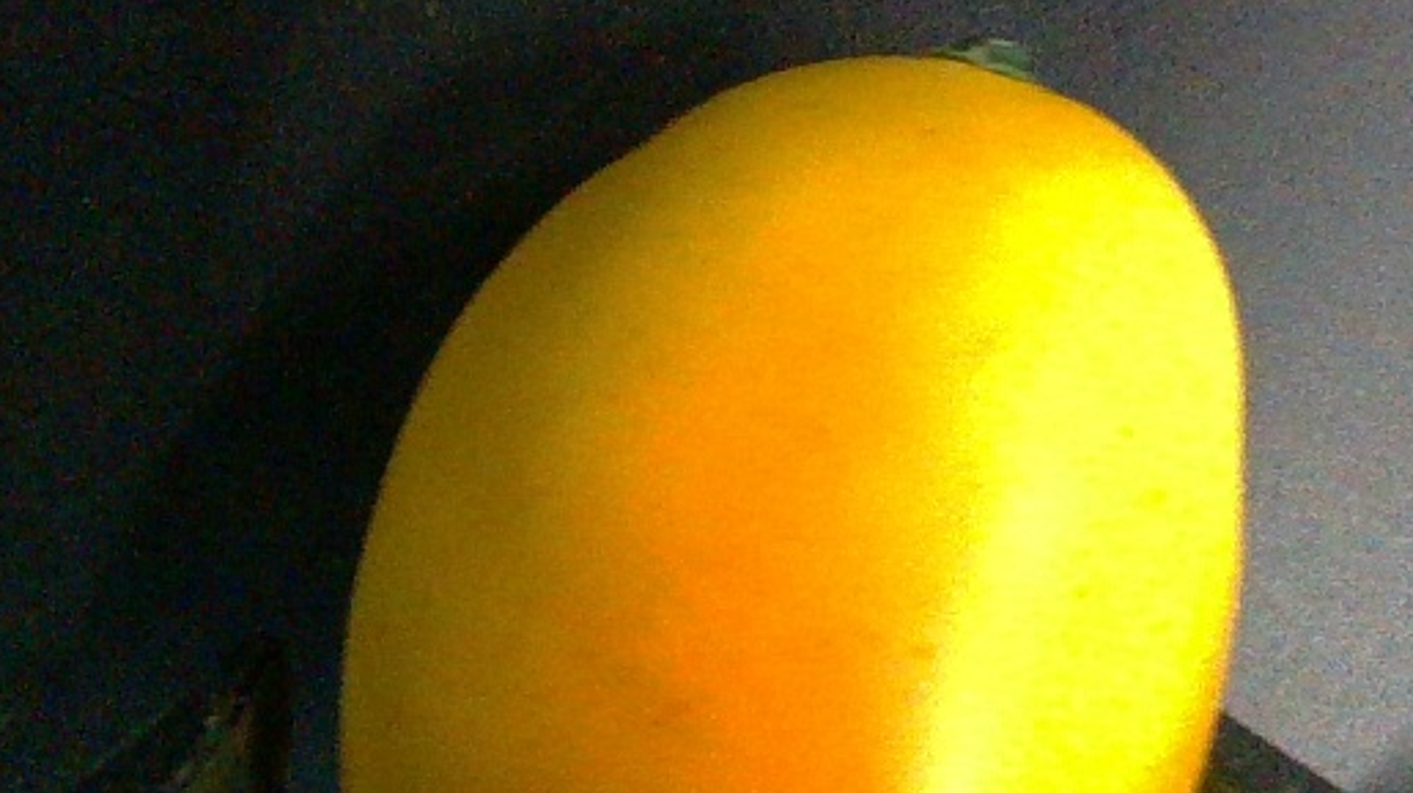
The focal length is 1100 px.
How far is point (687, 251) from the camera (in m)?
0.068
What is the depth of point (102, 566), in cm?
11.6
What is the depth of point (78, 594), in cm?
11.7
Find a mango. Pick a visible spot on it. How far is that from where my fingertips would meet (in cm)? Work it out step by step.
Where the fingertips would meet: at (682, 681), depth ≈ 10.0 cm
Mango: at (816, 561), depth ≈ 6.3 cm
Ahead = object depth − fingertip depth = 6.3 − 10.0 = -3.7 cm
Right of the fingertips ≈ 0.5 cm
Down from the fingertips ≈ -1.5 cm
Distance = √(ahead² + right² + down²) = √((-3.7)² + 0.5² + (-1.5)²) = 4.0 cm
